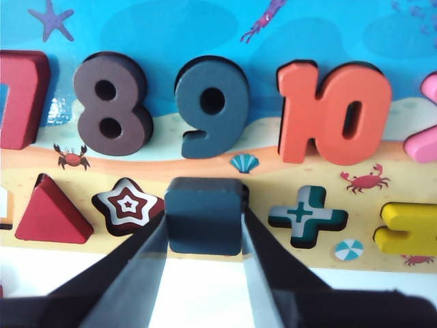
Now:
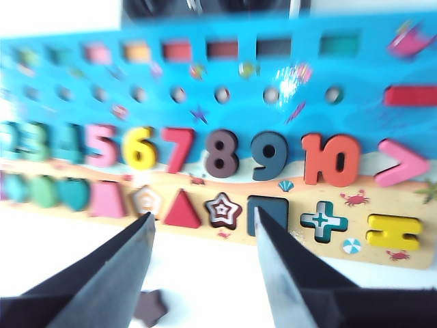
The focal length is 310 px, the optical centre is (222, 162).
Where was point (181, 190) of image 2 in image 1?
[44, 177]
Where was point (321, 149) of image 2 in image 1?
[316, 97]
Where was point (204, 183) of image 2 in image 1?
[87, 163]
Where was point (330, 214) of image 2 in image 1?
[319, 205]
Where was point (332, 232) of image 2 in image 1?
[320, 232]
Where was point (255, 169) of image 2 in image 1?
[185, 135]
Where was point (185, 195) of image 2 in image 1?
[53, 187]
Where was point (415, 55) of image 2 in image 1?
out of view
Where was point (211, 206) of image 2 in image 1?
[108, 199]
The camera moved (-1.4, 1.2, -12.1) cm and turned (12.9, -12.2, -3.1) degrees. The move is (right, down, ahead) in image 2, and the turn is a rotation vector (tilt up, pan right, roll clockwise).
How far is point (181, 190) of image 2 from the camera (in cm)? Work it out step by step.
Match in image 1: (44, 177)
Lens distortion: small
Without the rotation = (44, 177) rotated by (-12.9, 12.2, 3.1) degrees = (117, 237)
Shift in x = 117 - 181 = -64 px
Pixels from centre = 117 - 222 = -105 px
Depth = (focal length * move right - pixels from centre * move ahead) / shift = (310 * (-1.4) - (-105) * (-12.1)) / (-64) = (-434 - 1270.5) / (-64) = -1704.5 / (-64) = 26.6 cm
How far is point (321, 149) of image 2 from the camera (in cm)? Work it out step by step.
Match in image 1: (316, 97)
Lens distortion: small
Without the rotation = (316, 97) rotated by (-12.9, 12.2, 3.1) degrees = (393, 173)
Shift in x = 393 - 321 = 72 px
Pixels from centre = 393 - 222 = 171 px
Depth = (focal length * move right - pixels from centre * move ahead) / shift = (310 * (-1.4) - 171 * (-12.1)) / 72 = (-434 - (-2069.1)) / 72 = 1635.1 / 72 = 22.7 cm
